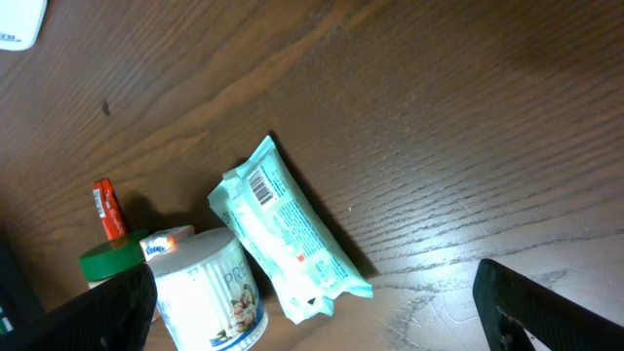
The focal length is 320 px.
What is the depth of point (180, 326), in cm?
23.0
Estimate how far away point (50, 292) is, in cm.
51.9
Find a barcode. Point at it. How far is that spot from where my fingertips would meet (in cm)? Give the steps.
Where the fingertips would meet: pixel (308, 290), depth ≈ 9.5 cm
Barcode: pixel (260, 189), depth ≈ 23.2 cm
Forward = object depth - fingertip depth = 23.2 - 9.5 = 13.7 cm
Right of the fingertips ≈ -3.5 cm
Down from the fingertips ≈ -2.4 cm
Distance = √(forward² + right² + down²) = √(13.7² + (-3.5)² + (-2.4)²) = 14.3 cm
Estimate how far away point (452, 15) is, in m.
0.165
